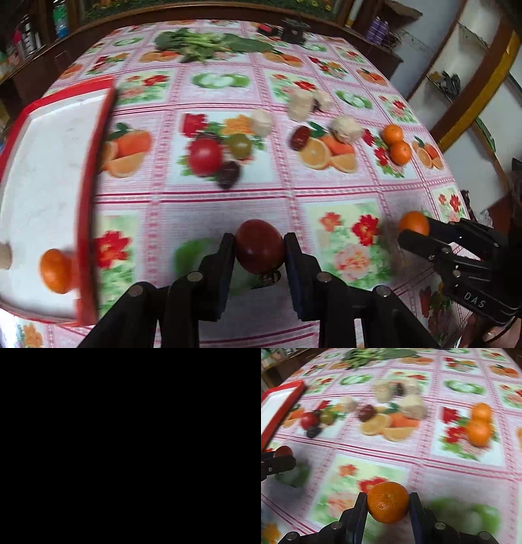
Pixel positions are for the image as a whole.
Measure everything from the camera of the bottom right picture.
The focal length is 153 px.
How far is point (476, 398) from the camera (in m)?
0.223
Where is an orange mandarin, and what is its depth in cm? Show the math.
Location: (388, 502)
Opposite edges: (388, 480), (388, 524)
Size in pixels = 524 − 480 = 44 px
Real size ≈ 3.2 cm
Distance from the camera = focal length × real size / size in pixels = 153 × 3.2 / 44 = 11.1 cm
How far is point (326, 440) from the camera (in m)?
0.223
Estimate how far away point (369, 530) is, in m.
0.142
